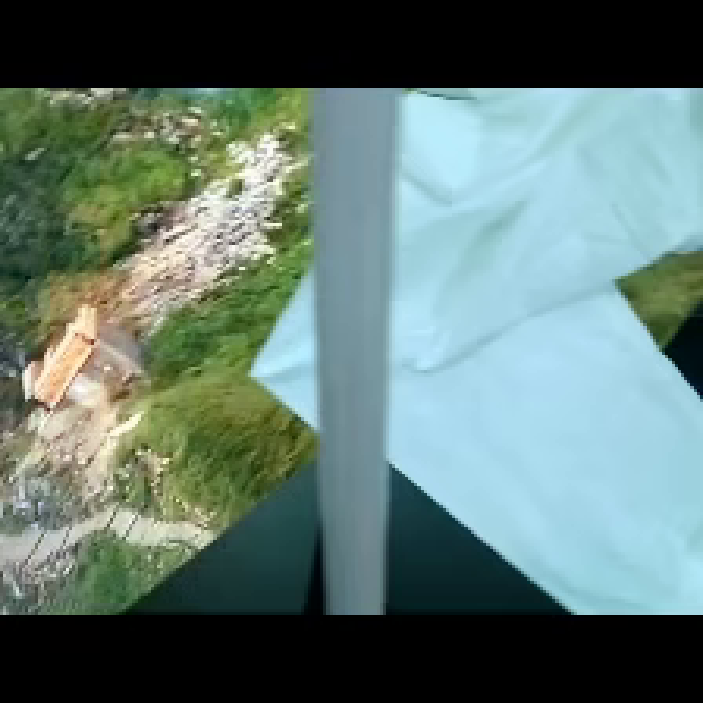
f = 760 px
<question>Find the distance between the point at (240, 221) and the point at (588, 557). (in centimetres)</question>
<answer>I'd say 24.8 centimetres.</answer>
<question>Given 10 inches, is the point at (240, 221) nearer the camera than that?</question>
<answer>no</answer>
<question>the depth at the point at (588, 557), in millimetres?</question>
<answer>Estimated at 392 millimetres.</answer>
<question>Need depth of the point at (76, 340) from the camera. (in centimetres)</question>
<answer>37.9 centimetres or so.</answer>
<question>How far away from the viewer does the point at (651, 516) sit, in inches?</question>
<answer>I'd estimate 15.3 inches.</answer>
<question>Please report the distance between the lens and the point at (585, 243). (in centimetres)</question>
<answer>The camera is 35.9 centimetres from the point at (585, 243).</answer>
